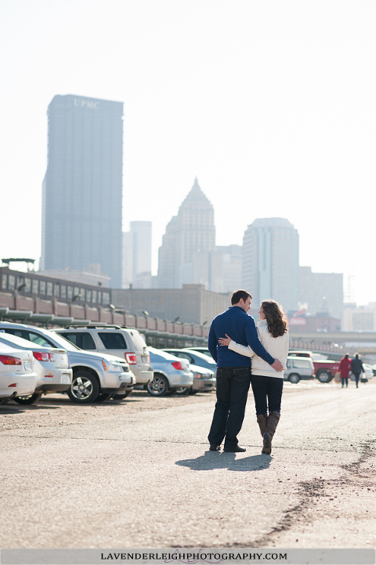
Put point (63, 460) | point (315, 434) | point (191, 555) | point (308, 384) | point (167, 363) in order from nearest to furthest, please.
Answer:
point (191, 555) < point (63, 460) < point (315, 434) < point (167, 363) < point (308, 384)

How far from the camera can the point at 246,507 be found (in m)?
5.09

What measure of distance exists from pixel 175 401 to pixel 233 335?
10215 millimetres

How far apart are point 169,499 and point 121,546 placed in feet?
4.39

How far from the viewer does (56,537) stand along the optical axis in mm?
4176

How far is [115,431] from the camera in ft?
33.5

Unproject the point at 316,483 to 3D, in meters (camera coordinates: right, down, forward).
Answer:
(1.14, 1.78, 6.23)

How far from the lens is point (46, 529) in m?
4.37

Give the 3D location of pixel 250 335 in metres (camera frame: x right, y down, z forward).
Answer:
(0.74, 0.63, 8.31)

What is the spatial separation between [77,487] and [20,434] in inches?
160

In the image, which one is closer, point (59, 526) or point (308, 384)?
point (59, 526)

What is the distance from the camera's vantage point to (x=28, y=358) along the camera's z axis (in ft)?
43.1

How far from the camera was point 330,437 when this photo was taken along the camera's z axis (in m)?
9.93

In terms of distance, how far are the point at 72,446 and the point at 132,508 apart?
3537mm

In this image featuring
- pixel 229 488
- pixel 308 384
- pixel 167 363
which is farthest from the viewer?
pixel 308 384

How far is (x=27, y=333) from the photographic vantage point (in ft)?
51.4

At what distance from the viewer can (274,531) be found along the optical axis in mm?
4418

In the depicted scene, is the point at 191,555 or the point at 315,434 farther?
the point at 315,434

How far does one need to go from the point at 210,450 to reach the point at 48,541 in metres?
4.36

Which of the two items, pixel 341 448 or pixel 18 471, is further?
pixel 341 448

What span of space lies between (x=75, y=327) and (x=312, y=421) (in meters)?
8.72

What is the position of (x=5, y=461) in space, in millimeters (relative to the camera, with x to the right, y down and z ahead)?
(-1857, 1813, 7121)

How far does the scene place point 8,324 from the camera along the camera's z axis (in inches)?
619
